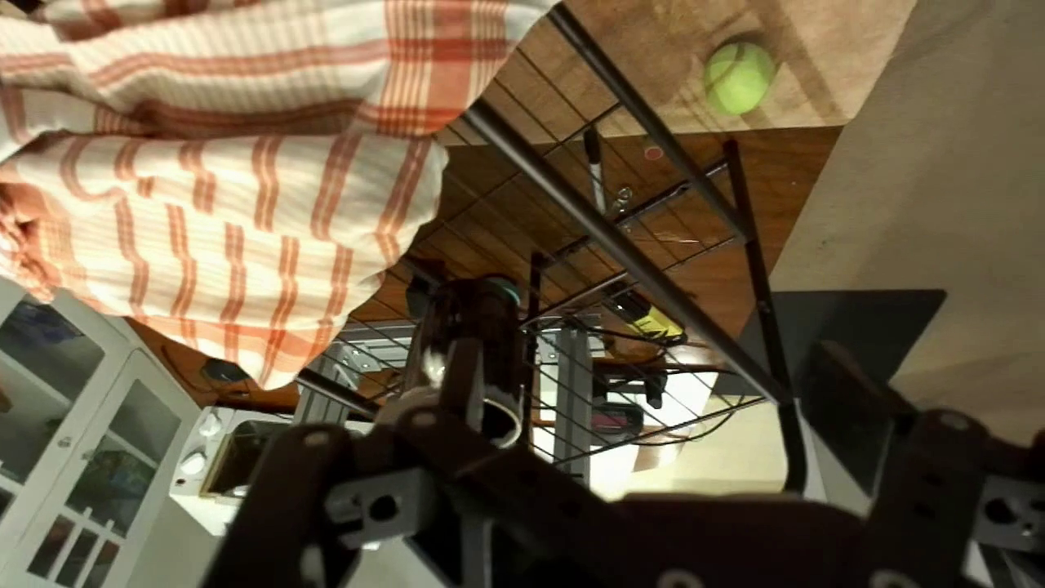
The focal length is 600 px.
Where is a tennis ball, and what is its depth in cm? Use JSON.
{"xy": [741, 70], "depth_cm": 54.6}
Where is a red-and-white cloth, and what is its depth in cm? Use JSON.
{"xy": [223, 160], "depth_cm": 25.4}
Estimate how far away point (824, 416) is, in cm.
14.8
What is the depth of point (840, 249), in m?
1.78
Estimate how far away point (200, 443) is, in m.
1.22
